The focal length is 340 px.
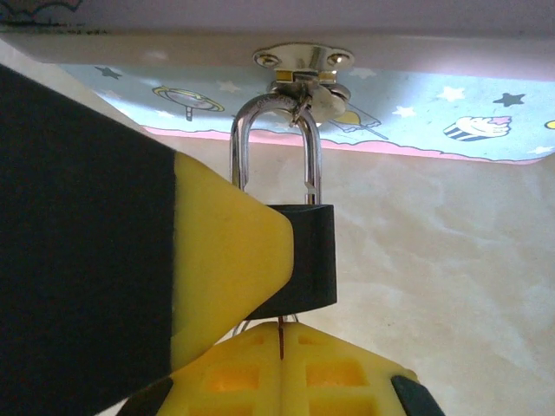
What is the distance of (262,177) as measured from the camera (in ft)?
0.463

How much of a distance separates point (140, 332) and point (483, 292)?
117mm

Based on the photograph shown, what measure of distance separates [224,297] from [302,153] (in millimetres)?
90

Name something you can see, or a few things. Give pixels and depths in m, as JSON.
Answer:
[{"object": "small metal hasp", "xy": [303, 61], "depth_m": 0.077}, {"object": "key", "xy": [281, 335], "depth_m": 0.081}, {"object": "padlock", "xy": [310, 255], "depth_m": 0.087}, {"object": "pale-blue cartoon-printed tin", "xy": [416, 100], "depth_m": 0.088}]

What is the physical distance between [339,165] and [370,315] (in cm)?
5.8

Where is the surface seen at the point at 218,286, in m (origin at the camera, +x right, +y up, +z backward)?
(-0.010, -0.013, -0.060)

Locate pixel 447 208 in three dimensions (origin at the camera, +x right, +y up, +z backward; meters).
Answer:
(0.063, 0.001, -0.126)

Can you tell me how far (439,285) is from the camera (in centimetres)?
12.2

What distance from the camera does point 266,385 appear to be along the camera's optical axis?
6.1 centimetres

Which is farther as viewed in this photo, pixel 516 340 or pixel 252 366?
pixel 516 340

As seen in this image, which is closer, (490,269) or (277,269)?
(277,269)

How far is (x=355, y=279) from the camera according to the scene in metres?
0.128

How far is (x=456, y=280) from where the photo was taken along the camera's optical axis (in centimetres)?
12.1

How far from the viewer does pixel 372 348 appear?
123 mm

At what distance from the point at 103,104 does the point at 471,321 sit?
0.180 metres

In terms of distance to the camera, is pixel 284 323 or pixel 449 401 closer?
pixel 284 323

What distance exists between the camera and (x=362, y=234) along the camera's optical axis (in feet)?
0.427

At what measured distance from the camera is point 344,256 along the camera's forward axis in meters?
0.130
